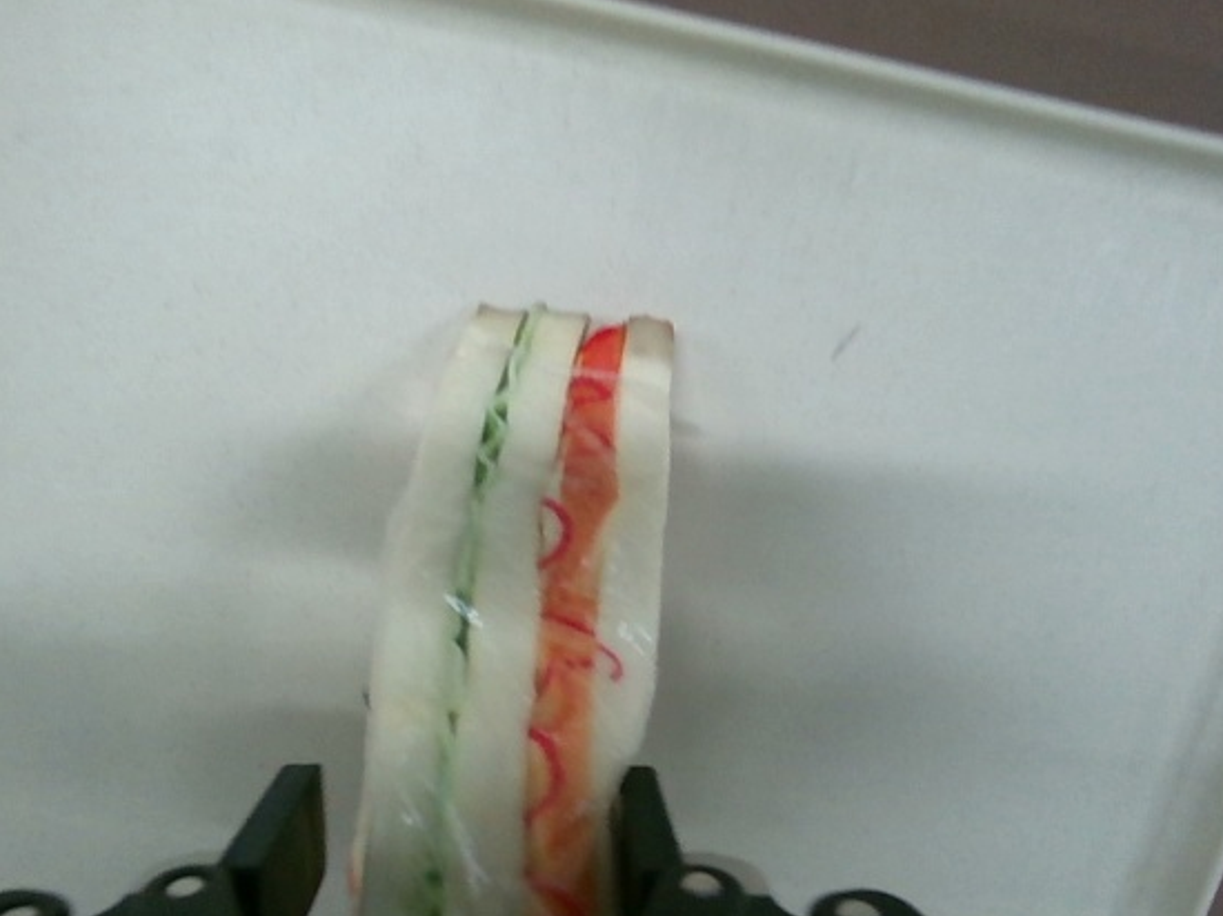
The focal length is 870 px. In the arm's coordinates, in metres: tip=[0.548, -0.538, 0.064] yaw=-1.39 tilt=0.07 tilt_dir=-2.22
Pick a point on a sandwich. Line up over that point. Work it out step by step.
Sandwich: pixel (521, 648)
Going straight down, the gripper lands at: (473, 803)
Offset right in the picture ≈ 0.009 m
Offset up in the picture ≈ 0.036 m
Picture right, in the arm's axes = (cos(yaw), sin(yaw)) = (cos(-1.39), sin(-1.39)) = (0.180, -0.984)
Picture up, in the arm's axes = (-sin(yaw), cos(yaw)) = (0.984, 0.180)
Move = offset right * picture right + offset up * picture up = 0.009 * (0.180, -0.984) + 0.036 * (0.984, 0.180) = (0.037, -0.002) m
Goal = tip + move = (0.548, -0.538) + (0.037, -0.002) = (0.585, -0.540) m
Distance to move = sqrt(0.037^2 + (-0.002)^2) = 0.037 m
Lined up before moving (within 0.02 m)? 0.037 >= 0.02, so no
